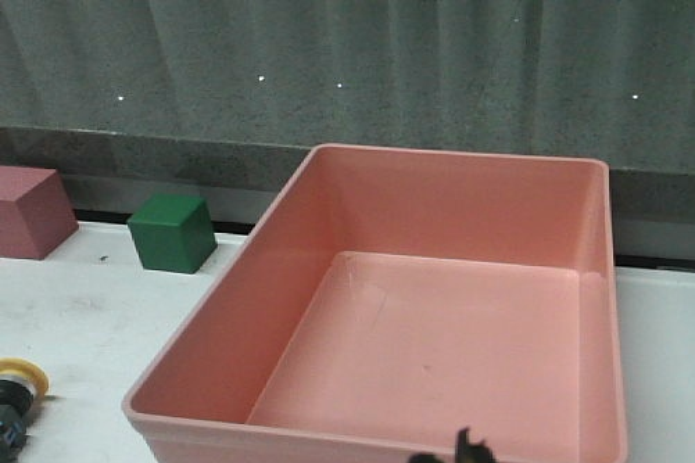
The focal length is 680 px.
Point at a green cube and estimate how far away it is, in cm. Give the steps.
Pixel: (171, 228)
Endpoints: (172, 194), (172, 271)
Apparent size = 271 - 194 = 77 px
Real size: about 6.7 cm
Depth = focal length * real size / apparent size = 680 * 6.7 / 77 = 59.2 cm
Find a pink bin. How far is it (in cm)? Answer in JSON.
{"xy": [414, 297], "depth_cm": 56.4}
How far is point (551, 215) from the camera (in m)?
0.565
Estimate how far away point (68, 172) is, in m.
0.640
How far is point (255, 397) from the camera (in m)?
0.467
